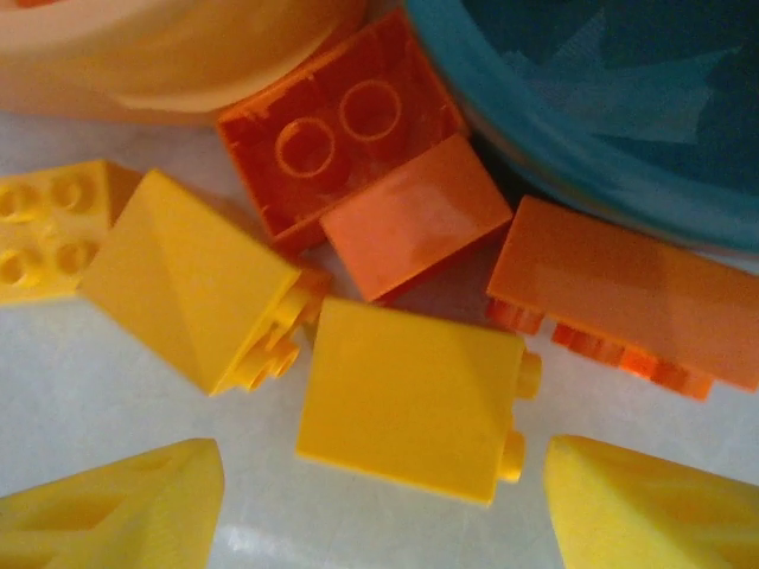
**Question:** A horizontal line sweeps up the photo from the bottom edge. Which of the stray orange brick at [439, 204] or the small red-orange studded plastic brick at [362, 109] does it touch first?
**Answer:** the stray orange brick

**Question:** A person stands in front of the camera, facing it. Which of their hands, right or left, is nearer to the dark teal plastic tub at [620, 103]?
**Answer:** left

